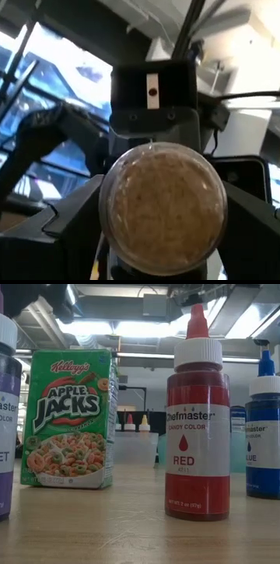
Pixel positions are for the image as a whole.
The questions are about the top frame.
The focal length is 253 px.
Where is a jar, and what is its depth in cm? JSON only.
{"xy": [163, 202], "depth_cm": 7.8}
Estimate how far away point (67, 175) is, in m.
3.353
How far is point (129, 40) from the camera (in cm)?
354.7
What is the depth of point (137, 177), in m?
0.079
